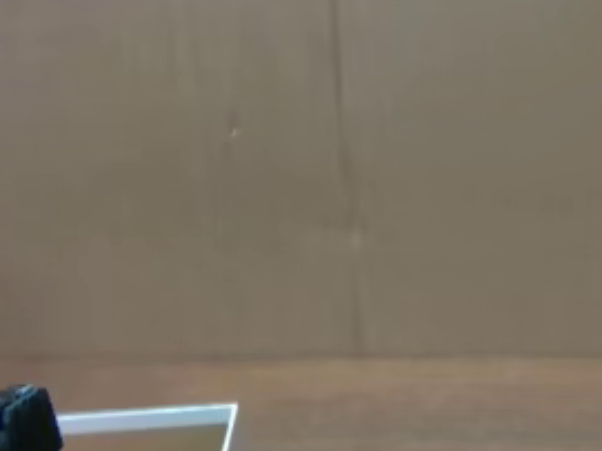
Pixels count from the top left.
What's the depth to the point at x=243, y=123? Relative to the camera, the point at x=243, y=123 sits at a depth of 65.2cm.
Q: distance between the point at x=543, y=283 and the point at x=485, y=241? distance from the point at x=543, y=283 to the point at x=485, y=241 is roughly 6.7cm
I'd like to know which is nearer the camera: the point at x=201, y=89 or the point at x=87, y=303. From the camera's viewpoint, the closer of the point at x=201, y=89 and the point at x=87, y=303 is the point at x=201, y=89.
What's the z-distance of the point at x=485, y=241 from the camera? Measured from the camera, the point at x=485, y=241 is 64.5cm away.
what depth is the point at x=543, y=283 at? Along the camera's viewing axis, the point at x=543, y=283 is 64.8cm out.
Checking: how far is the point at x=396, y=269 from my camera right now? The camera's distance to the point at x=396, y=269 comes out to 67.4cm.
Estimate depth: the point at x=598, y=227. In this image, the depth of the point at x=598, y=227 is roughly 61.7cm.
